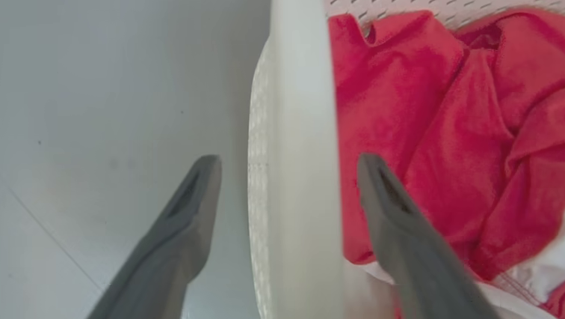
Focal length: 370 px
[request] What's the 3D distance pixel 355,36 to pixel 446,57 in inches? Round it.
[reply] 2
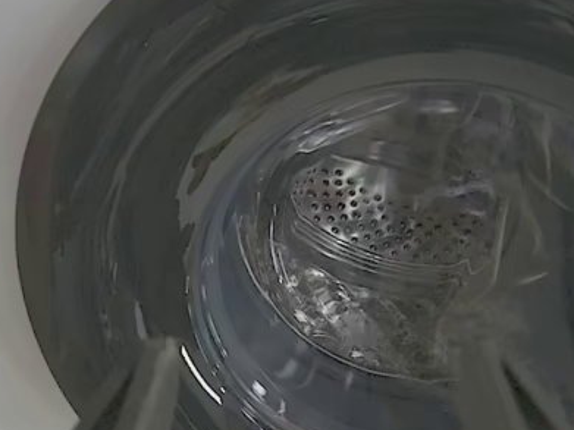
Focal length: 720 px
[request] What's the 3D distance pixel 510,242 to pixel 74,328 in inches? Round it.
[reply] 12
